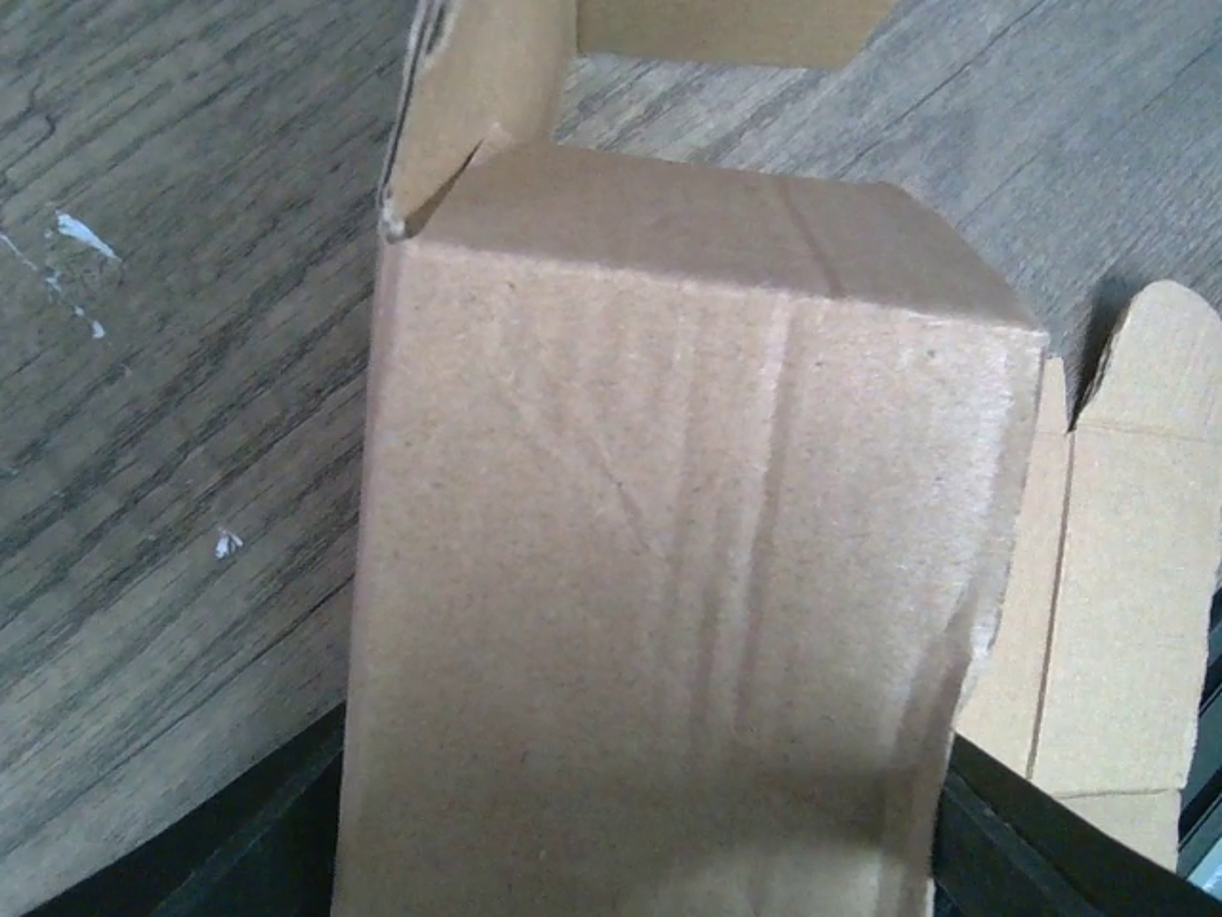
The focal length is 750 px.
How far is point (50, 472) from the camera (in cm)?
14.2
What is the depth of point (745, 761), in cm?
6.8
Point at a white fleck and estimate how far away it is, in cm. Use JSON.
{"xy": [69, 228], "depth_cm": 13.9}
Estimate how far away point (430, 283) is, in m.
0.061
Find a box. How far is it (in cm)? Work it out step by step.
Position in the image: (701, 419)
Endpoints: (364, 452), (1020, 496)
Span in the image = sqrt((1020 - 364)^2 + (496 - 452)^2) = 657 px
True span ≈ 5.7 cm
Distance = focal length * true span / span in the image = 750 * 5.7 / 657 = 6.5 cm
